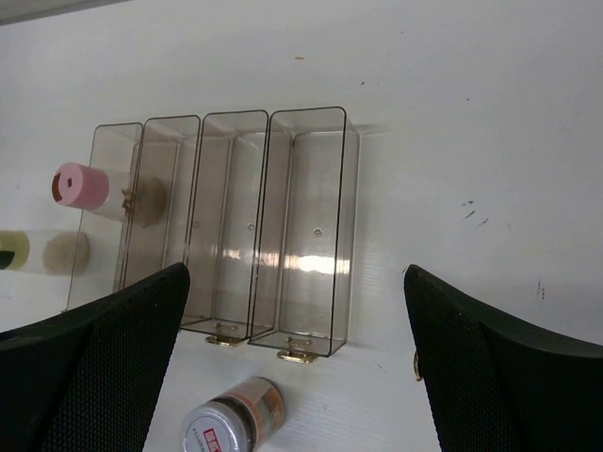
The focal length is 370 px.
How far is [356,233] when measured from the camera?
383 millimetres

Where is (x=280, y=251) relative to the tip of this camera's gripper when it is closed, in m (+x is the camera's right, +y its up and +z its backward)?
(-0.027, -0.012, -0.260)

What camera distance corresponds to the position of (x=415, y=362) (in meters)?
0.346

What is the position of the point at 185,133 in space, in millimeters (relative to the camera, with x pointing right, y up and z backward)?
(-155, 112, -459)

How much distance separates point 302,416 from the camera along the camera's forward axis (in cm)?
37.7

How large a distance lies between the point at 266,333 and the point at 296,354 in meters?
0.049

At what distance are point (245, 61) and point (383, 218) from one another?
262mm

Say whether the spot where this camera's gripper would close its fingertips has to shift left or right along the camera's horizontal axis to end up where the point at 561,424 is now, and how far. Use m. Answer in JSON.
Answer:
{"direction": "right", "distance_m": 0.046}

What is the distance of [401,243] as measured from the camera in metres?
0.367

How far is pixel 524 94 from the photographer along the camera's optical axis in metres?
0.345

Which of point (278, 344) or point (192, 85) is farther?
point (192, 85)

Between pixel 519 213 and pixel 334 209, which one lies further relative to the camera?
pixel 334 209

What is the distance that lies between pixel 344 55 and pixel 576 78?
0.741ft

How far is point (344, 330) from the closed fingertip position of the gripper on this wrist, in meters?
0.246

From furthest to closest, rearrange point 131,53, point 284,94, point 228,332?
1. point 131,53
2. point 284,94
3. point 228,332

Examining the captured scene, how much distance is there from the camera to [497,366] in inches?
2.90

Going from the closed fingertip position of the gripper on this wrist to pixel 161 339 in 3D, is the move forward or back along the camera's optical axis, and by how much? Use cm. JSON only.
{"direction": "back", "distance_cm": 2.7}

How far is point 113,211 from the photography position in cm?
42.2

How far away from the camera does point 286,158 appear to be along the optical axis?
42.1cm

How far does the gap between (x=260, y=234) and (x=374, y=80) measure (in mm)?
205

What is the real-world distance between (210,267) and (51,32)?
0.490 m

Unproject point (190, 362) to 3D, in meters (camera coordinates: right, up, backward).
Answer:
(-0.139, -0.162, -0.430)

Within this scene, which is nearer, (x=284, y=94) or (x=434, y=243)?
(x=434, y=243)

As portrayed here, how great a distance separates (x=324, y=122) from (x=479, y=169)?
16.1 centimetres

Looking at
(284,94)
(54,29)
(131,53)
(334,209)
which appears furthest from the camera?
(54,29)

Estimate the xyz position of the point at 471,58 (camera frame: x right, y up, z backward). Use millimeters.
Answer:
(161, 164, -365)

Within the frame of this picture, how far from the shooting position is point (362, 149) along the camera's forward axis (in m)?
0.392
